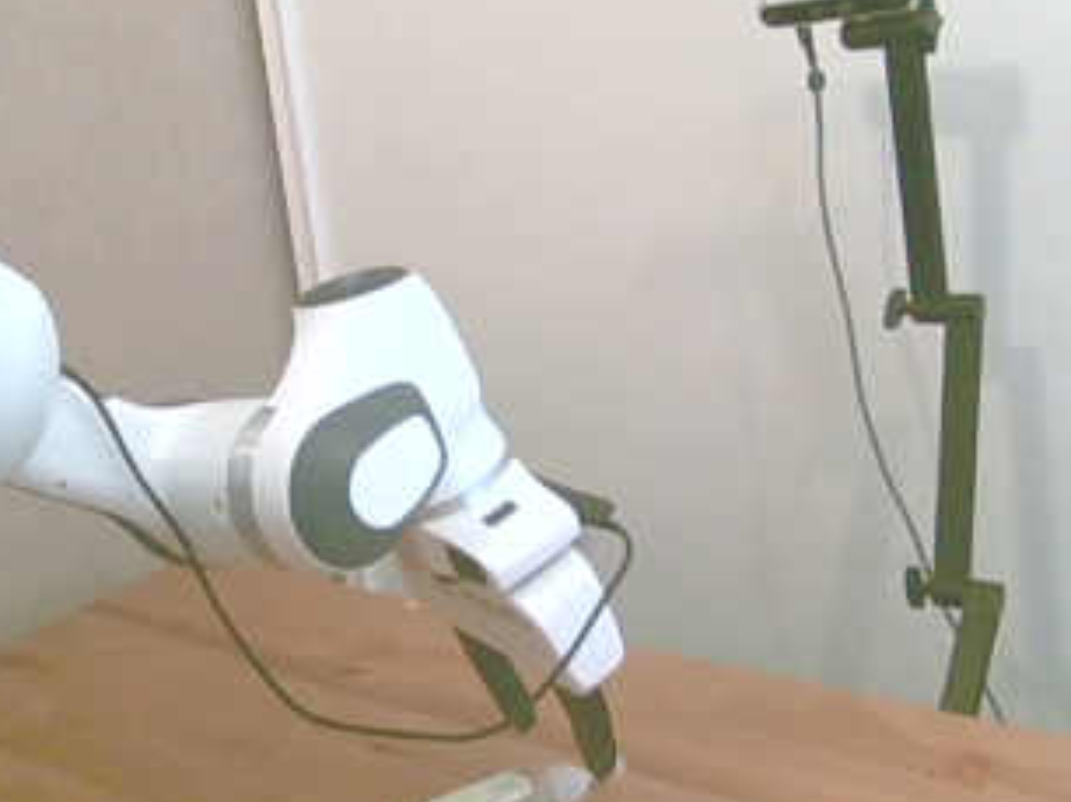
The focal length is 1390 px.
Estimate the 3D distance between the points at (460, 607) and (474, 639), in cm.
4.4
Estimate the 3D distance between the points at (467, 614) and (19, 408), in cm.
38.5
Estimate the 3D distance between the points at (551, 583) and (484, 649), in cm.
15.8
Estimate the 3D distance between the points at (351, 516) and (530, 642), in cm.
16.5
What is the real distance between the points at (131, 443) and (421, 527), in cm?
17.1
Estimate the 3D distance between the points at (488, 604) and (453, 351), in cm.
16.1
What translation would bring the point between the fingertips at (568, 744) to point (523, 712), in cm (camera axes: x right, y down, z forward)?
-2.7, -1.4, 2.9
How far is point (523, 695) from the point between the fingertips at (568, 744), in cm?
4.6
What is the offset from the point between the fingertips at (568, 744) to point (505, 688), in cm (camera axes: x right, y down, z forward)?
-4.0, -3.3, 1.9
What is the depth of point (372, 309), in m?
0.748
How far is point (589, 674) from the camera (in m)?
0.776
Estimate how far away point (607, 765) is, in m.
0.860
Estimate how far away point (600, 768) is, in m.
0.857
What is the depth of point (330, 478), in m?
0.698
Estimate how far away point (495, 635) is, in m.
0.850
